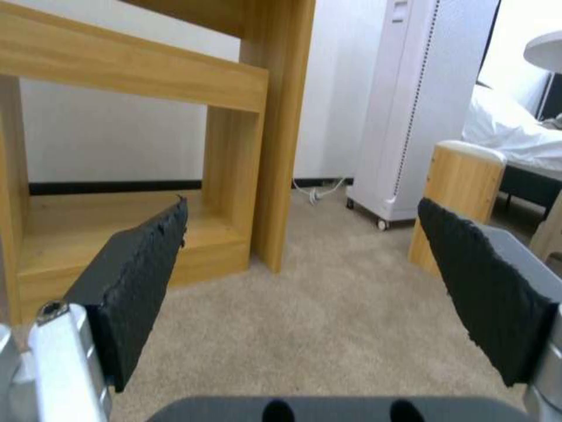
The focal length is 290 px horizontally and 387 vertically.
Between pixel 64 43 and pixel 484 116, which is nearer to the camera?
pixel 64 43

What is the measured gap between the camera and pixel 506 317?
0.266ft

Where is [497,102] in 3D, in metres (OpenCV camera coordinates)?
(1.622, -0.599, 2.135)

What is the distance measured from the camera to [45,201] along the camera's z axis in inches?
33.18

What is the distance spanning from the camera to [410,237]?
1.44 m

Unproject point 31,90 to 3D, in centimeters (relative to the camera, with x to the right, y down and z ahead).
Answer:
(-86.1, -30.2, 97.2)

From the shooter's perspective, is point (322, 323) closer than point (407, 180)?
Yes

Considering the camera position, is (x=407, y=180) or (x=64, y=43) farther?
(x=407, y=180)

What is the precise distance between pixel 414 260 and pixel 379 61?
29.85 inches

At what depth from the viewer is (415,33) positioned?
1266mm

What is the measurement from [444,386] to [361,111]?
4.964 ft

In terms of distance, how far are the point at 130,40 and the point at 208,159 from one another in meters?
0.51

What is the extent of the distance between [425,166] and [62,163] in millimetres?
1621

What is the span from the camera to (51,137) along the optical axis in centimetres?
103.1

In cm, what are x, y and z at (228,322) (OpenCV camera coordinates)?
(-13.7, 21.6, 71.8)

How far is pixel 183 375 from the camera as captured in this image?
575mm

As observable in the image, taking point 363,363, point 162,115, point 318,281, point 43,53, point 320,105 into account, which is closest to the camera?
point 43,53

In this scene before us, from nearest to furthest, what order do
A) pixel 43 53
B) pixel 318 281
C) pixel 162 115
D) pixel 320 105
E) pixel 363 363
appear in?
1. pixel 43 53
2. pixel 363 363
3. pixel 318 281
4. pixel 162 115
5. pixel 320 105

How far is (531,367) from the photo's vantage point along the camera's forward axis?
0.08 metres

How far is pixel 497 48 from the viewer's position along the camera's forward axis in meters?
2.56

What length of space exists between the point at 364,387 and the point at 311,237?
0.63 metres

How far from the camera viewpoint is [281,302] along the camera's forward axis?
2.706 feet

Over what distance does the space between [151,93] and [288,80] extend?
1.208 feet
